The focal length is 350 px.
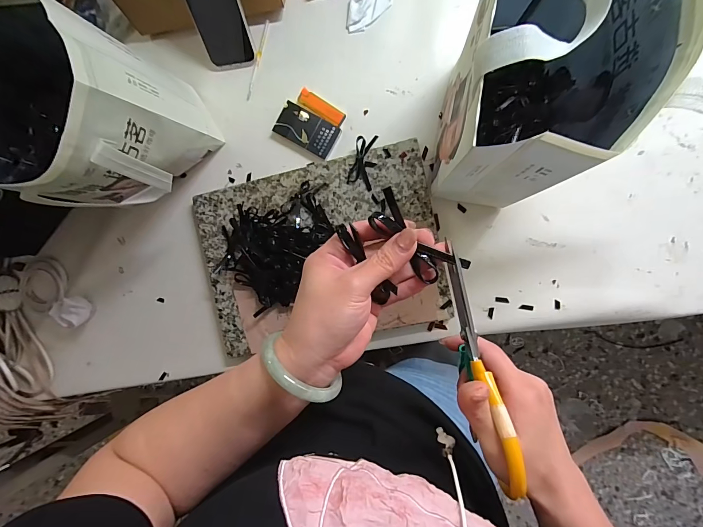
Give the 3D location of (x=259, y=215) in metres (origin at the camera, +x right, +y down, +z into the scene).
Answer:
(-0.146, -0.076, 0.559)

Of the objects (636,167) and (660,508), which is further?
(660,508)

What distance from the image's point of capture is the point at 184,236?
613 millimetres

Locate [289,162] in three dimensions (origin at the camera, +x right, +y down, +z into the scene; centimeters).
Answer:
(-10.3, -16.6, 58.2)

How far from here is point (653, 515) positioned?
1168 millimetres

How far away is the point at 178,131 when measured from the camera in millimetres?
476

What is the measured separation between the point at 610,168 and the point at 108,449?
68.3 cm

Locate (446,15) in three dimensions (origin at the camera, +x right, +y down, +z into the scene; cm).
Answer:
(14.2, -37.1, 52.8)

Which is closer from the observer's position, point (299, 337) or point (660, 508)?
point (299, 337)

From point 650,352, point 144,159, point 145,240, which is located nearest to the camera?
point 144,159

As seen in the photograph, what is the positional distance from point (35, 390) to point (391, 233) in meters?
0.804

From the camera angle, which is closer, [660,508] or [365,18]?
[365,18]

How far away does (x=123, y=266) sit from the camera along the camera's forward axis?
63.7 centimetres

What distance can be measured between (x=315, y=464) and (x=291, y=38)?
0.603 metres

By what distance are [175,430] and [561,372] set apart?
50.20 inches

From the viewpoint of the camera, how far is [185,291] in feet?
2.064

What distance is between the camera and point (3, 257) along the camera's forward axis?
65.0 centimetres

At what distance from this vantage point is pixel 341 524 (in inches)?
6.95

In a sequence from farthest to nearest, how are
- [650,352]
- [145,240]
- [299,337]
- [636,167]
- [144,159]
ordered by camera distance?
[650,352] → [145,240] → [636,167] → [144,159] → [299,337]

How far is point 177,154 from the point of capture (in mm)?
500

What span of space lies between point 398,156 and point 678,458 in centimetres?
141.7

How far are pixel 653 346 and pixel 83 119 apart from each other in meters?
1.542

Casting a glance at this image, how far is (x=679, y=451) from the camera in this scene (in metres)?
1.148
